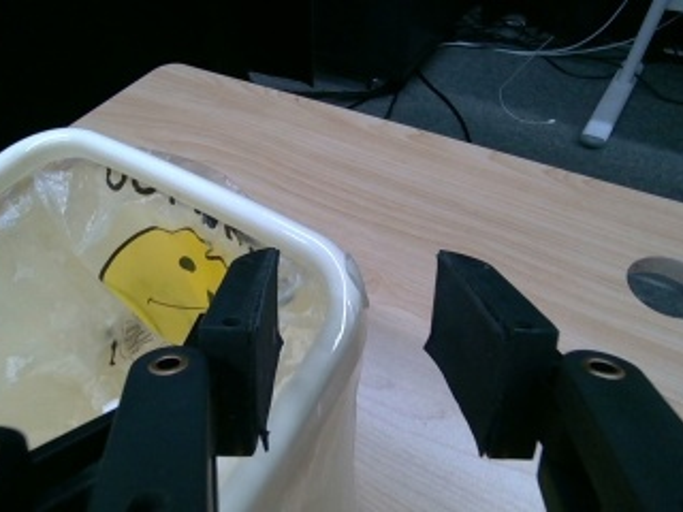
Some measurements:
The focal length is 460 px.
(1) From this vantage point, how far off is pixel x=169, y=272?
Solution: Around 19.1 cm.
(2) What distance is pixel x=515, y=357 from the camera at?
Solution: Around 7.2 cm.
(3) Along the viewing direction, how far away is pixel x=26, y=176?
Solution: Around 18.0 cm.
